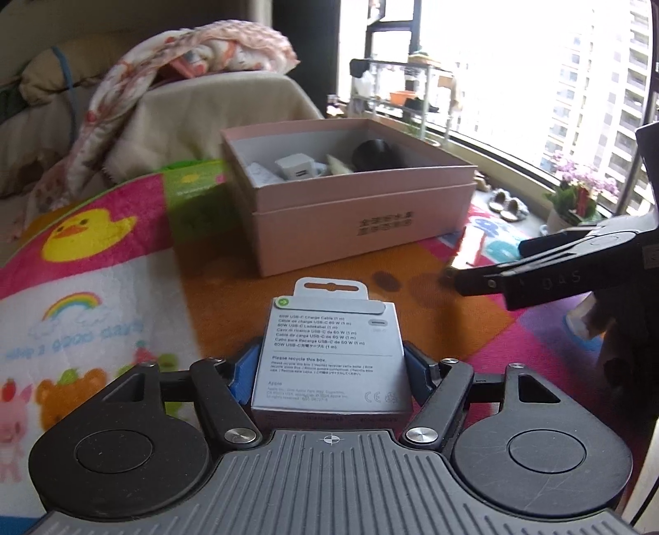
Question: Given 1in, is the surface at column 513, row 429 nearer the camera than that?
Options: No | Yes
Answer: No

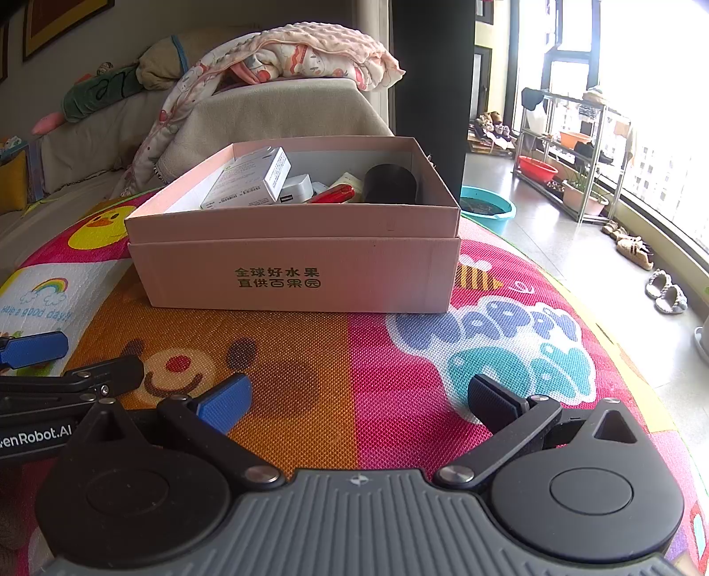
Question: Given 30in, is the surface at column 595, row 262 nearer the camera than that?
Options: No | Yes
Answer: No

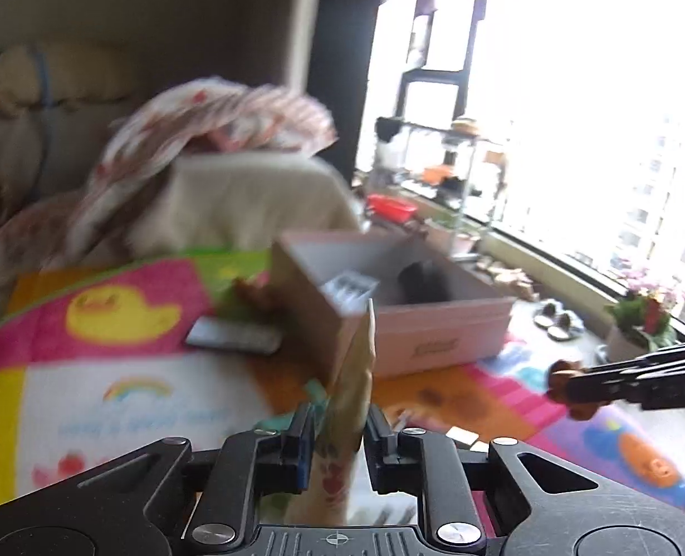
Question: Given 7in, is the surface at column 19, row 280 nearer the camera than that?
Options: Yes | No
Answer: No

